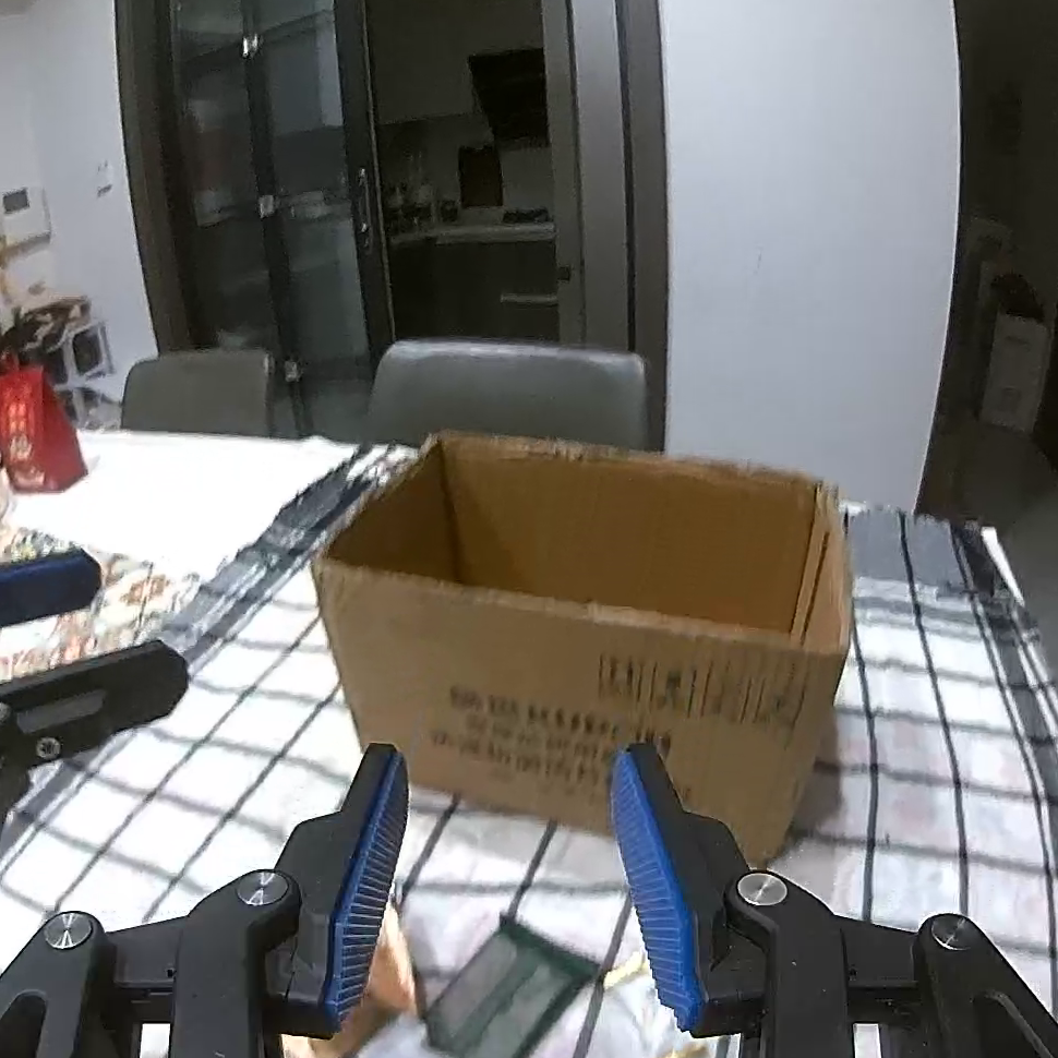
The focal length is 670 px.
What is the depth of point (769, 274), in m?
1.162
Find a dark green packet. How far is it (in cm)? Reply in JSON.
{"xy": [514, 988], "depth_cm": 25.4}
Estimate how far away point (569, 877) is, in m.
0.314
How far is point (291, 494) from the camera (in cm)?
71.3
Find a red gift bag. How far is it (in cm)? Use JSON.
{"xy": [36, 436], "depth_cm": 76.1}
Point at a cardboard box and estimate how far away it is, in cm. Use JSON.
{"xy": [532, 609], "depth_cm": 25.6}
